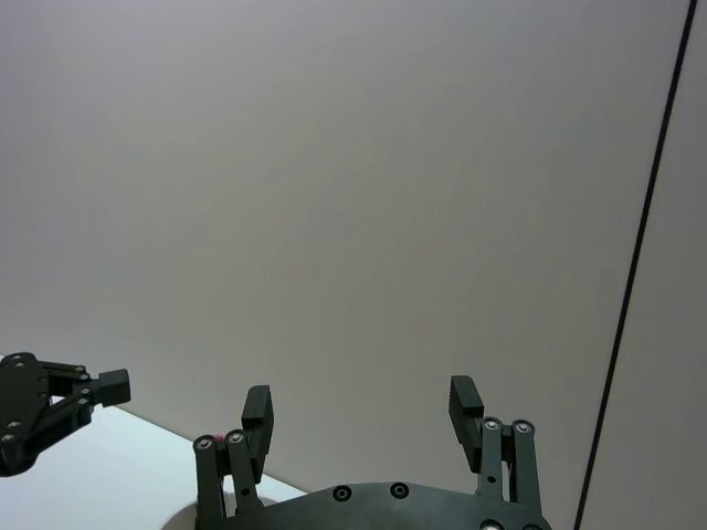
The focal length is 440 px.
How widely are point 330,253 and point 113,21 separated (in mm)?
394

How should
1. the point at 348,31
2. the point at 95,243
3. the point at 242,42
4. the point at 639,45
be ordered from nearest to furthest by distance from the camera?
the point at 639,45, the point at 348,31, the point at 242,42, the point at 95,243

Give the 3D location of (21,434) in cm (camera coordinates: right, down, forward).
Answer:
(-18.7, 9.6, 24.6)

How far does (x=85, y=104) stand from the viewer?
55.5 cm

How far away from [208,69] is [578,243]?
39.9 centimetres

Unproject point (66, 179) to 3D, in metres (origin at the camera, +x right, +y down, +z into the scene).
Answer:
(-0.392, -0.119, 0.596)

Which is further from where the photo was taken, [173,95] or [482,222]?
[173,95]

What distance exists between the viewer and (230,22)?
1.444 ft

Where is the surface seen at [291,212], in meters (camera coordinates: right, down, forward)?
(-0.060, -0.053, 0.438)

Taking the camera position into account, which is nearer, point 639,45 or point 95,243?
point 639,45

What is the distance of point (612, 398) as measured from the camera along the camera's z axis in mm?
325

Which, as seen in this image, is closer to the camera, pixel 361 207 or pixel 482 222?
pixel 482 222

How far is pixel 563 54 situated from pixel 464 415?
287mm

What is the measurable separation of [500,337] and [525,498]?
0.253 metres

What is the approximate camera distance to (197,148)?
1.583 feet

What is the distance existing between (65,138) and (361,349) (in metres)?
0.500

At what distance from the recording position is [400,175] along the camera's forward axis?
382 mm

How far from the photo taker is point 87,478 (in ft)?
1.492

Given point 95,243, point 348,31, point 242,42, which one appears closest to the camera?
point 348,31

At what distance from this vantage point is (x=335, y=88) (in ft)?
1.311

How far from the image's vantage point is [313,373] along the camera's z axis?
448 mm

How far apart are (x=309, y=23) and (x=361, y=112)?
0.100 m

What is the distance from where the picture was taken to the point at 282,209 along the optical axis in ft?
1.453
